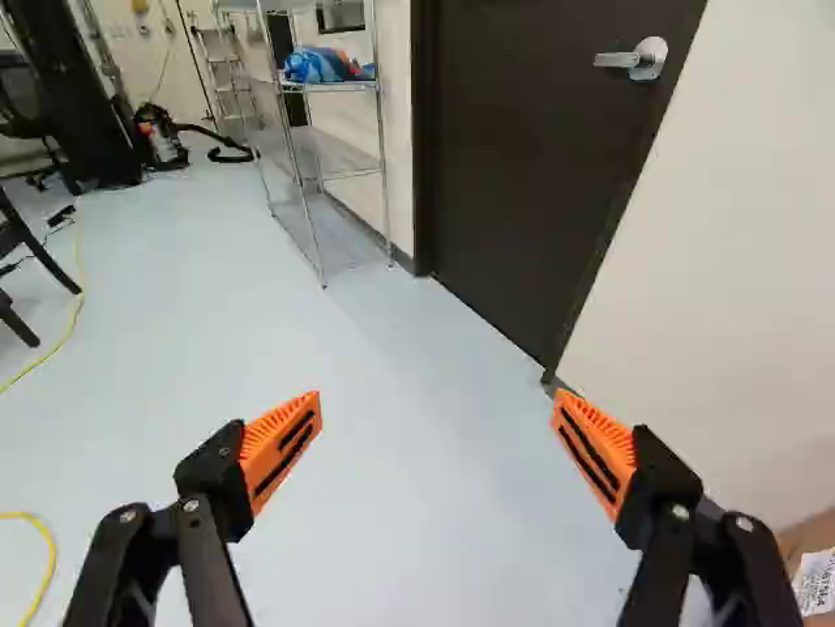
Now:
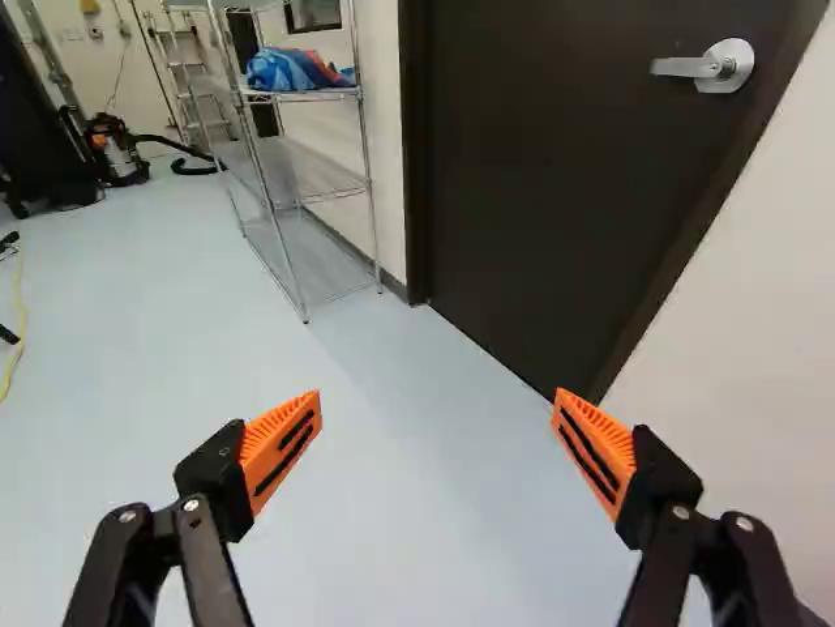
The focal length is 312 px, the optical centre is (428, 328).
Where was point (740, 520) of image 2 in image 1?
on the gripper
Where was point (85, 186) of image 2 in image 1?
[132, 168]
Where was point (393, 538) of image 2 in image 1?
[386, 444]
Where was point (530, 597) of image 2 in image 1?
[492, 492]
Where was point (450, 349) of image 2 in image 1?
[448, 312]
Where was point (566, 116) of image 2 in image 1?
[539, 103]
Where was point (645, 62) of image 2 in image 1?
[591, 56]
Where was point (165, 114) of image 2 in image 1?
[202, 106]
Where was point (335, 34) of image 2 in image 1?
[360, 35]
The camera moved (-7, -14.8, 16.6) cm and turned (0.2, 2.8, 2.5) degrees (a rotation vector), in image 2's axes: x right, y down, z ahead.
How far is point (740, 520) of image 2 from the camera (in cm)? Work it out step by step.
Same point in image 1: it moves with the camera, so can't triangulate
Depth ≈ 9.9 cm
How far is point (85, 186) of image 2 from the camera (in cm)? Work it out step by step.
Same point in image 1: (132, 168)
Lens distortion: too large to triangulate
Depth ≈ 246.6 cm
